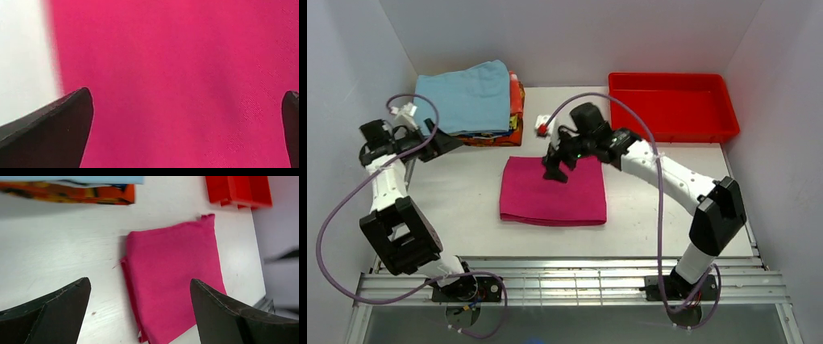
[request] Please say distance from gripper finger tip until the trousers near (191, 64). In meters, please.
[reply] 0.172 meters.
